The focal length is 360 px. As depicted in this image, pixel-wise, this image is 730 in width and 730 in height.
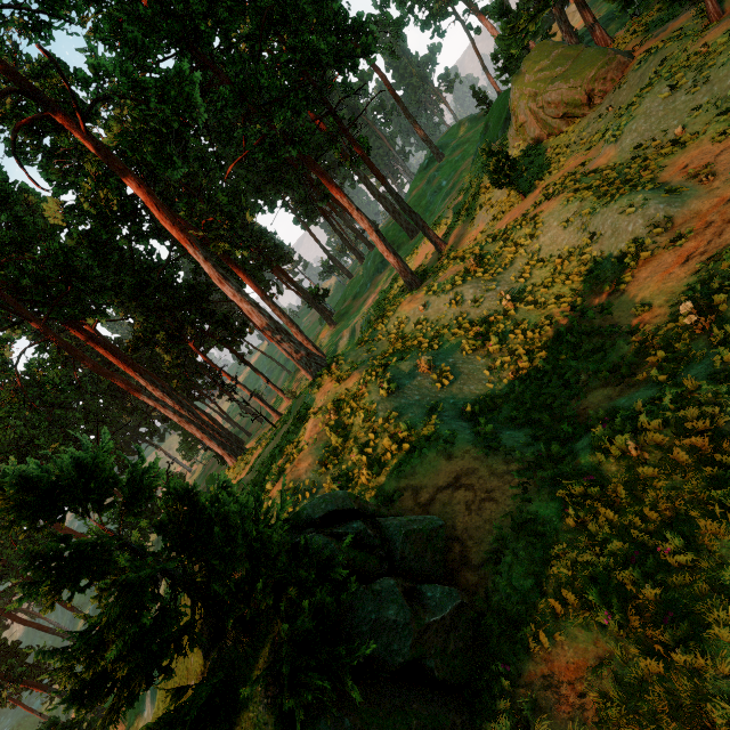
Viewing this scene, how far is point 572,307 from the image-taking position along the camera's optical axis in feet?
40.1

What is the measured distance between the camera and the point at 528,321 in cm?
1321

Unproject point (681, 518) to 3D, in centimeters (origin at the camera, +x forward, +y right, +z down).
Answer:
(527, 457, 221)

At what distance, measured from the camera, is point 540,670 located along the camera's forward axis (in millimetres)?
5254

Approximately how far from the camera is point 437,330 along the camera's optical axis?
15.2 meters

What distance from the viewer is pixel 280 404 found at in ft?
151

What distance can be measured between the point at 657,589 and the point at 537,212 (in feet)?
48.6

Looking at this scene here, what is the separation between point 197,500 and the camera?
191 inches

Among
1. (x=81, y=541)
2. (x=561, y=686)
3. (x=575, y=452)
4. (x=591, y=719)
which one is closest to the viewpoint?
(x=81, y=541)

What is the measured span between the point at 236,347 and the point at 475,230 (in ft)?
179

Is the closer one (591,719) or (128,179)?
(591,719)

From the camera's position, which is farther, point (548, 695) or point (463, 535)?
point (463, 535)

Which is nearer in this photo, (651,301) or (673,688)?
(673,688)

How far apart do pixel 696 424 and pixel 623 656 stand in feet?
11.6

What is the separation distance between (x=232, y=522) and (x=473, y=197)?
28.6 meters

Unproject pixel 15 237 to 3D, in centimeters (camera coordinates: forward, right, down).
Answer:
(2048, -1962, -714)

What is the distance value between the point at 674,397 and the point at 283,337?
1393 cm

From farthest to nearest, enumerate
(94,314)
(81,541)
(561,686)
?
(94,314) → (561,686) → (81,541)

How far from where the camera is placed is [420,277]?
26.5 m

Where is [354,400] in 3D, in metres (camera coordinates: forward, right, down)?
(13.52, -0.40, 1.33)

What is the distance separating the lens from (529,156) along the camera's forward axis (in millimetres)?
21500

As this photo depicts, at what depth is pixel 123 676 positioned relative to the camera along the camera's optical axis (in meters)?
3.57

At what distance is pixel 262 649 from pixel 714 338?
9.65 metres
